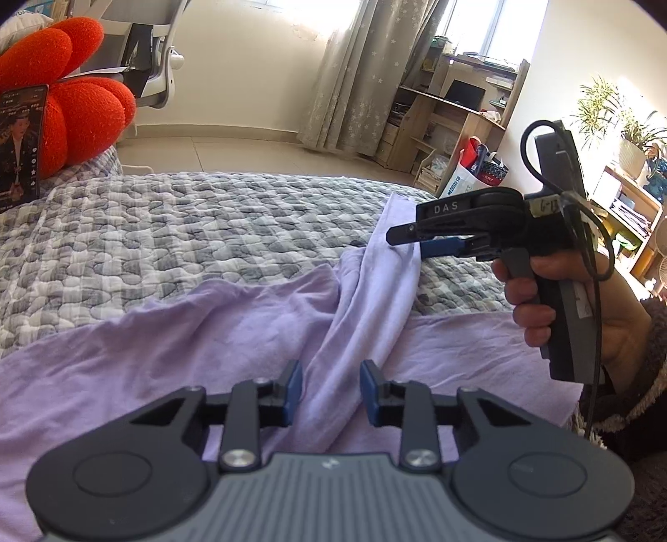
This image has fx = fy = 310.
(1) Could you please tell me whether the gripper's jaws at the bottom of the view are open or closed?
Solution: The gripper's jaws are open, with a gap between them.
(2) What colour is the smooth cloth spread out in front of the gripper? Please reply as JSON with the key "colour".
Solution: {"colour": "light purple"}
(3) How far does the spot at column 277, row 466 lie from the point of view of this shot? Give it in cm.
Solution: 5.5 cm.
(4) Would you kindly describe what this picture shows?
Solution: A gripper faces a bed on which a piece of fabric is spread over a quilt, while a person's hand on the right holds another gripper device that is grasping part of the fabric, with a chair, curtains, a desk and plants in the background.
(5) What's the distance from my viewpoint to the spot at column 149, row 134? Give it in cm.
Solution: 162.7 cm.
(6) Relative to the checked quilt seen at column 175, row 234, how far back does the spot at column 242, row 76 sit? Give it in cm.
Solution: 147.1 cm.
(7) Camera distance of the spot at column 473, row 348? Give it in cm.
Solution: 22.4 cm.
